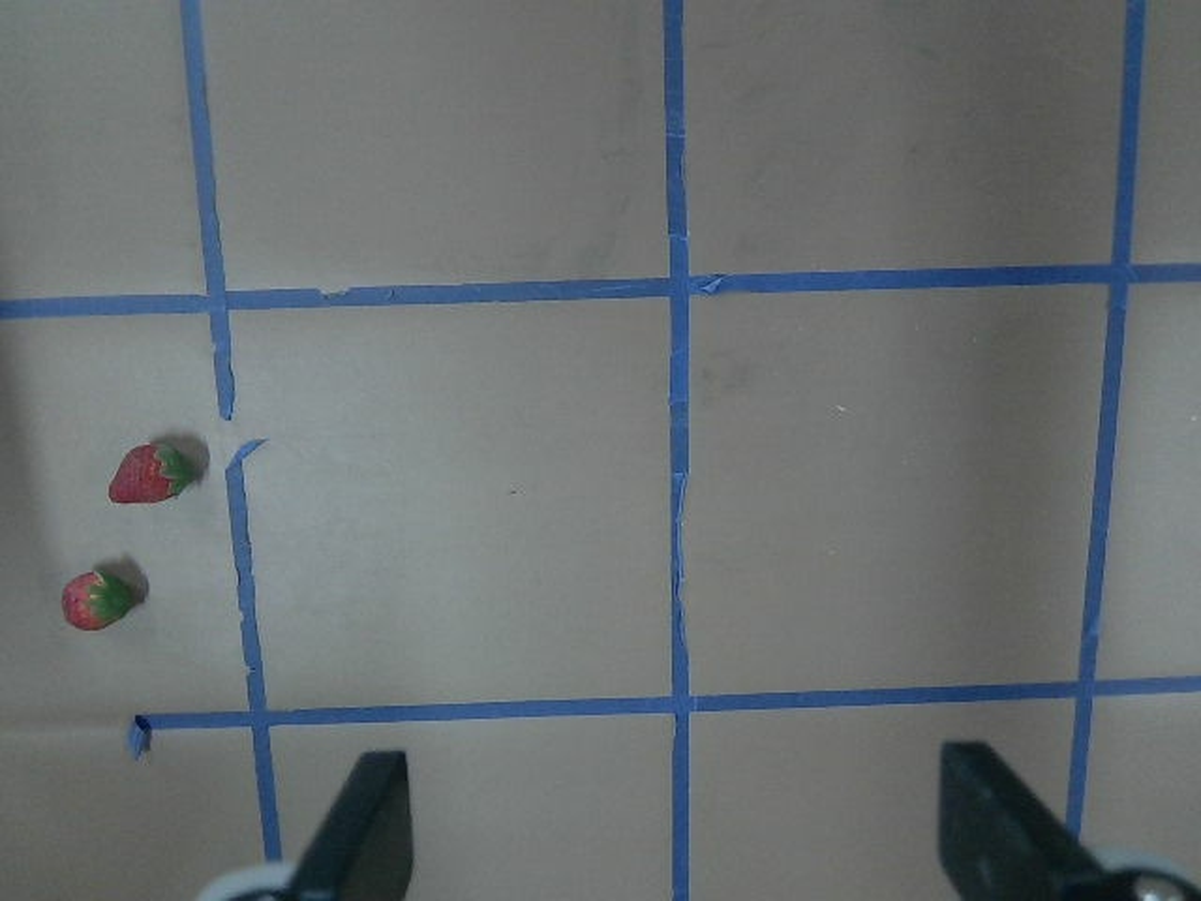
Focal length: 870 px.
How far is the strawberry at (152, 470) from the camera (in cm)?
44.3
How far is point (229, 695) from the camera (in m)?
0.50
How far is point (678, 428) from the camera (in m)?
0.48
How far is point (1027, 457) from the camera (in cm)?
48.4
